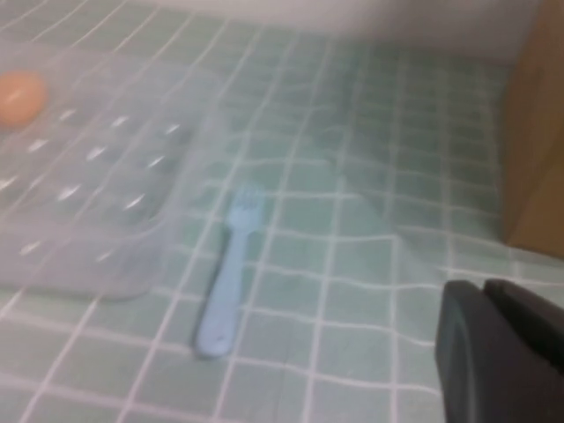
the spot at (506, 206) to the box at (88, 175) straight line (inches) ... 13
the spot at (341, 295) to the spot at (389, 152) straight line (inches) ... 8
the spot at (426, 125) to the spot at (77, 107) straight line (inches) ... 13
